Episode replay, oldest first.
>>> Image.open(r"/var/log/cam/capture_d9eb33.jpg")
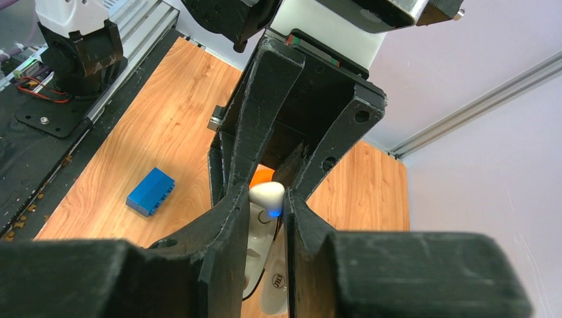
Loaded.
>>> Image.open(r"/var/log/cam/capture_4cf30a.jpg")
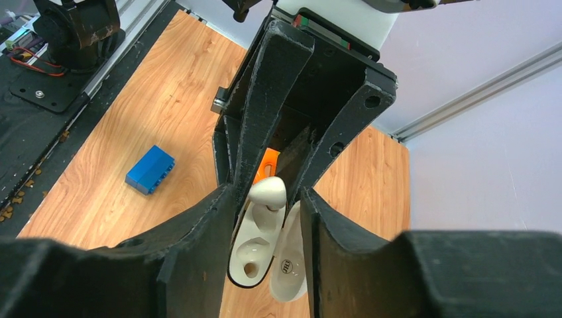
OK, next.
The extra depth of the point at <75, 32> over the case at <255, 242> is 20.8 cm.
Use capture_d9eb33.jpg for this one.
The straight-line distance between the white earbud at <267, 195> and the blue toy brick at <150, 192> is 35.7 cm.
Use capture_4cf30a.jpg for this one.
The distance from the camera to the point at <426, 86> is 72.6 cm.
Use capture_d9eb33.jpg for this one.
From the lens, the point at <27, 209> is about 38.8 cm away.
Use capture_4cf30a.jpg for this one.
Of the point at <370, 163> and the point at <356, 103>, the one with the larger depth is the point at <370, 163>.
